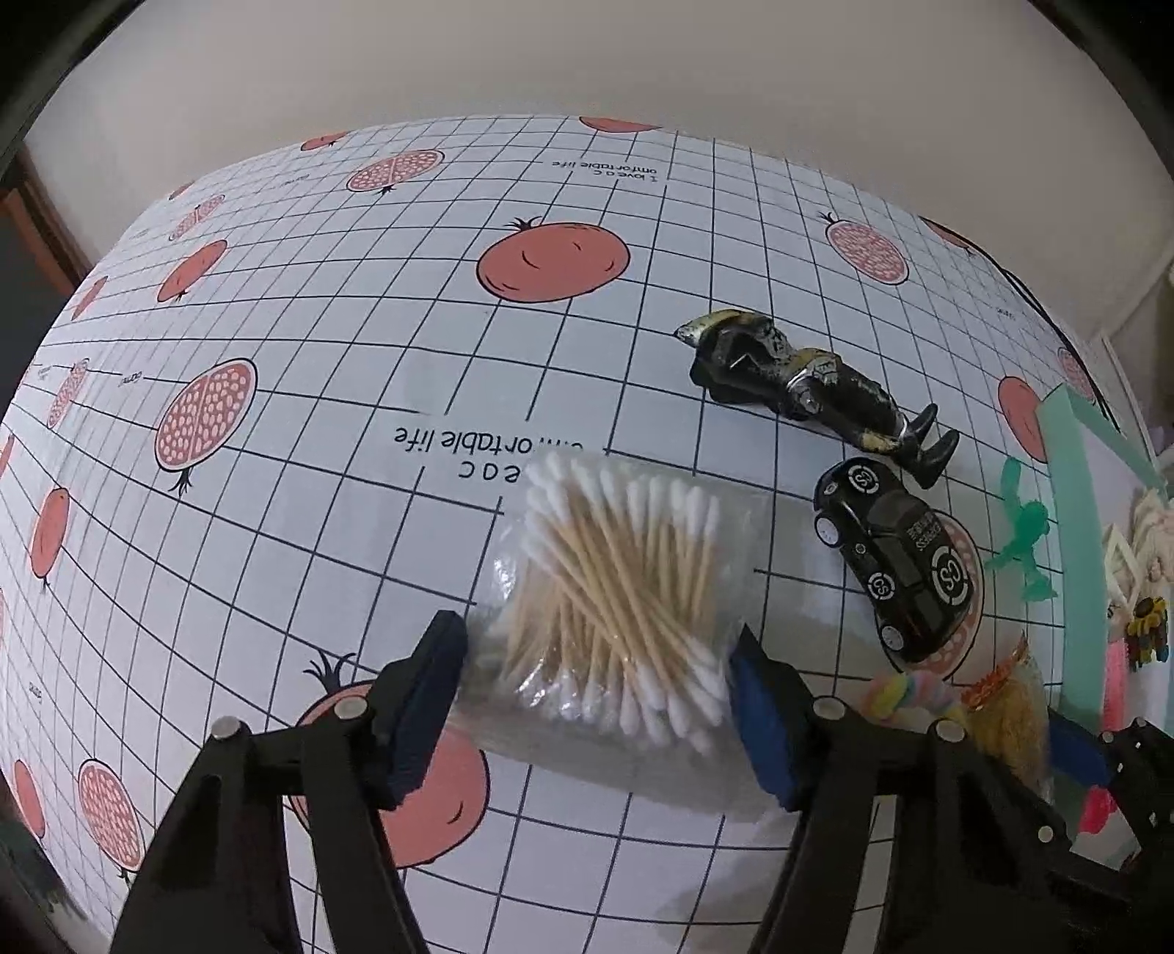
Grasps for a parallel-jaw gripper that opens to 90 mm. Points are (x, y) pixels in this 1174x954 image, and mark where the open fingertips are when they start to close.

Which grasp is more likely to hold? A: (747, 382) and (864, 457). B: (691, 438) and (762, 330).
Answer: B

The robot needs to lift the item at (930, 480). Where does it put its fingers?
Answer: [[737, 473], [792, 339]]

